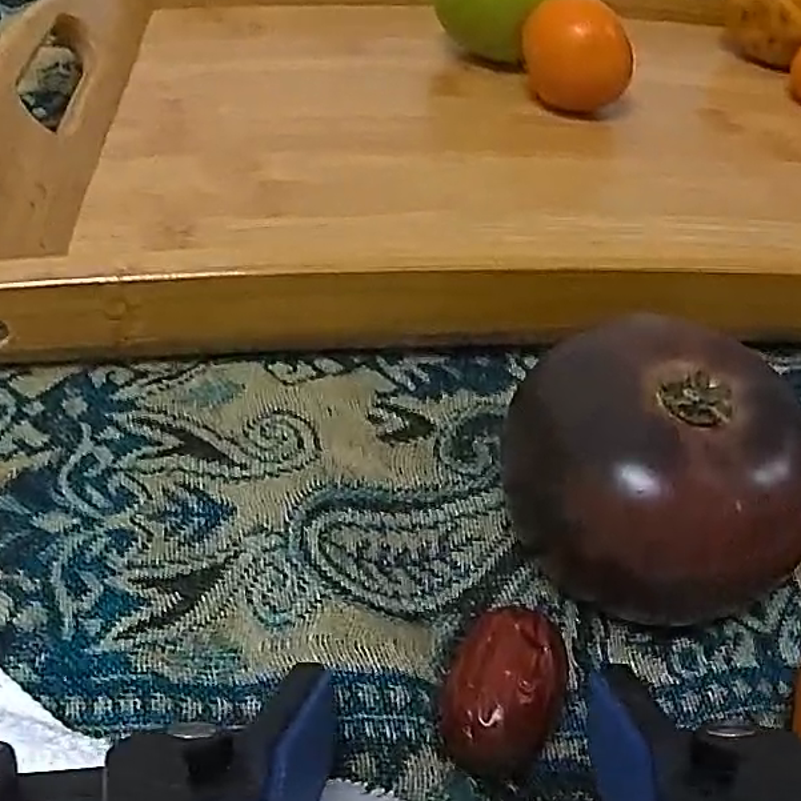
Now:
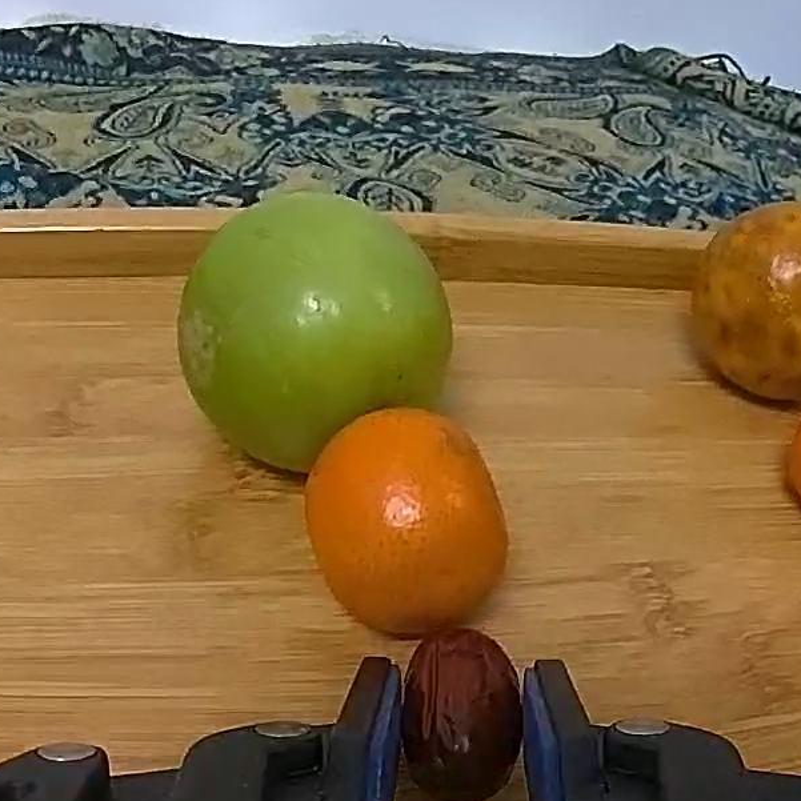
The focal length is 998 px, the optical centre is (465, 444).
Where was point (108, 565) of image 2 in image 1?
[400, 94]
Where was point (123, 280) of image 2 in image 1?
[365, 5]
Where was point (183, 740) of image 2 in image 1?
[462, 145]
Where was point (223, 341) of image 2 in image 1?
out of view
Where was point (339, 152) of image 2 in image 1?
out of view
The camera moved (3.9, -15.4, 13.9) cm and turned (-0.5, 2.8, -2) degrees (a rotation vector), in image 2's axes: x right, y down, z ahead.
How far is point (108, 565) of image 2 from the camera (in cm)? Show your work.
Match in image 1: (400, 94)
Lens distortion: too large to triangulate
Depth ≈ 19.7 cm
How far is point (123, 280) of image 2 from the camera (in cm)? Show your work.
Match in image 1: (365, 5)
Lens distortion: too large to triangulate
Depth ≈ 26.7 cm
